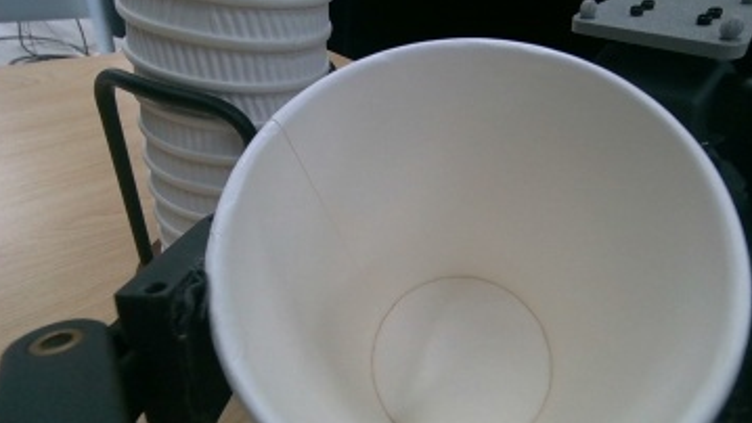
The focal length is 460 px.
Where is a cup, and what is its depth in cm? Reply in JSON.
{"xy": [463, 302], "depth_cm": 14.5}
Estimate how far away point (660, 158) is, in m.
0.08
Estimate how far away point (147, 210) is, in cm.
30.0
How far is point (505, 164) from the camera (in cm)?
10.5
